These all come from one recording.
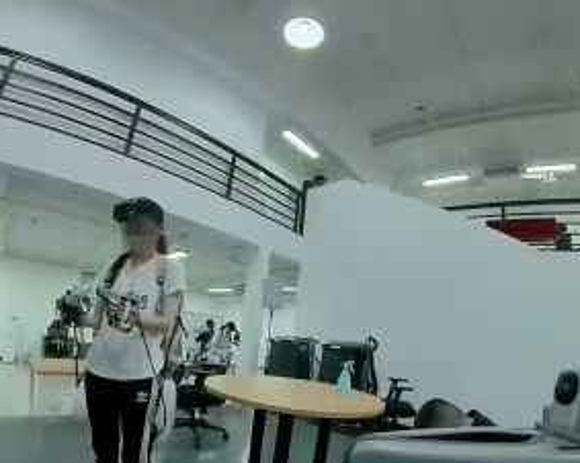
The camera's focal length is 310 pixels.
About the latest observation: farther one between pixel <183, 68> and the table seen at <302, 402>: pixel <183, 68>
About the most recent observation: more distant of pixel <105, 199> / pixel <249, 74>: pixel <249, 74>
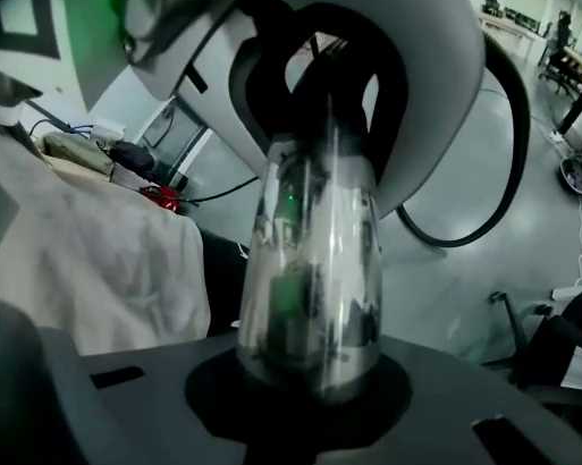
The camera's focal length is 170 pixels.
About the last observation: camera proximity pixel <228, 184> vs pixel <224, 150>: pixel <228, 184>
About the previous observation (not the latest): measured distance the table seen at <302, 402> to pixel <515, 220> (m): 5.80
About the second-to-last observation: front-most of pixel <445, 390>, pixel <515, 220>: pixel <445, 390>
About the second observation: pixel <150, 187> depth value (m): 1.29
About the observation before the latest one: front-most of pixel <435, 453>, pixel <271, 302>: pixel <435, 453>
